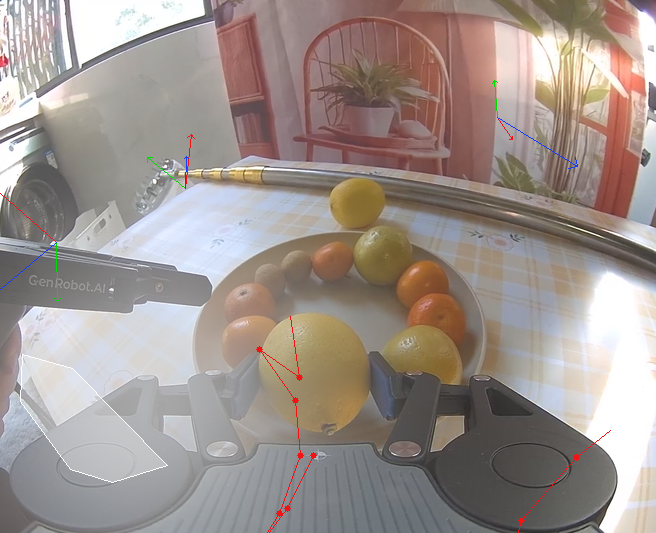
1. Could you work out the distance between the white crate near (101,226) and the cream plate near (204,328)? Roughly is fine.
about 112 centimeters
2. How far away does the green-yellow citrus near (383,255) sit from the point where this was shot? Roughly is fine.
about 23 centimeters
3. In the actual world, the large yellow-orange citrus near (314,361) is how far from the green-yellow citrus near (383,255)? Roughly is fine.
about 13 centimeters
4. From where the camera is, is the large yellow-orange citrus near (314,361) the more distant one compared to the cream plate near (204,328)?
no
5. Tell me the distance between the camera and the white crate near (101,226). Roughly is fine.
about 96 centimeters
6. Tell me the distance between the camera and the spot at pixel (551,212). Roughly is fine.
about 29 centimeters
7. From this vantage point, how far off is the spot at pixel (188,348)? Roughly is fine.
about 22 centimeters
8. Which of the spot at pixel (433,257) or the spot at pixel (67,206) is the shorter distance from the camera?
the spot at pixel (433,257)
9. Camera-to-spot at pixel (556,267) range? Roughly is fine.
about 26 centimeters
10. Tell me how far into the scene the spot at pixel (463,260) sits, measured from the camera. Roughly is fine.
about 28 centimeters
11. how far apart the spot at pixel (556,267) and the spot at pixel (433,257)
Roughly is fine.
about 15 centimeters
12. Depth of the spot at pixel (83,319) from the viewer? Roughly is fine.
about 26 centimeters
